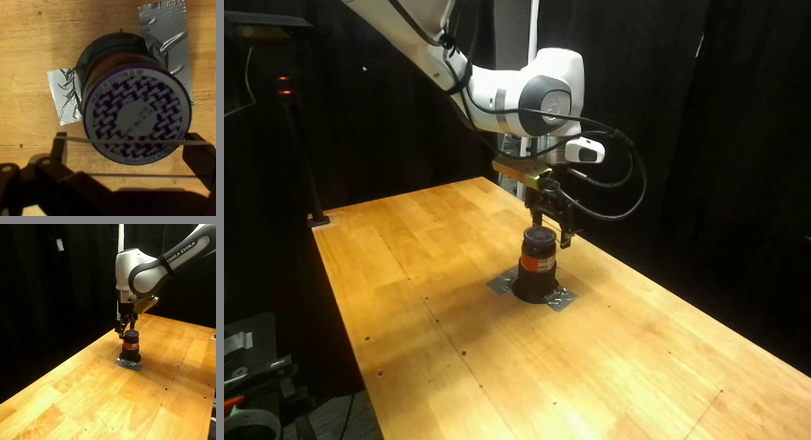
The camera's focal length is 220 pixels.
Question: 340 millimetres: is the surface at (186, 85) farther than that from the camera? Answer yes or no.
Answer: no

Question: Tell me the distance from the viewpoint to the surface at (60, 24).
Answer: 239 millimetres

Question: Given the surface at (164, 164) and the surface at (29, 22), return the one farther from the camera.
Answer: the surface at (164, 164)

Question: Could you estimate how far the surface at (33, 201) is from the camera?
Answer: 112 millimetres

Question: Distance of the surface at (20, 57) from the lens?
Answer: 249 millimetres

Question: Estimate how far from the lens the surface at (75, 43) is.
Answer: 246 millimetres

